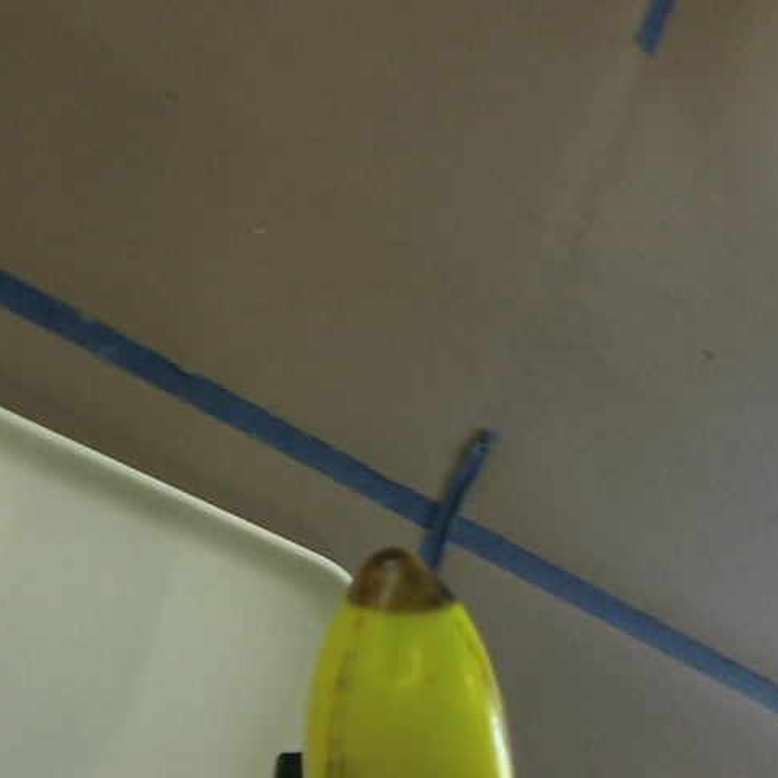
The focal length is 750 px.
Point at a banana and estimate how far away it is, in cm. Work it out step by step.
Location: (404, 697)
Edge pixels: (318, 663), (490, 663)
Apparent span = 490 − 318 = 172 px
Physical span ≈ 3.0 cm
Distance = focal length × physical span ÷ apparent span = 750 × 3.0 ÷ 172 = 13.1 cm
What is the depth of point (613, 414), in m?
0.29
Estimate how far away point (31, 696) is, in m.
0.22
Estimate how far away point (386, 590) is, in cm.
13.1
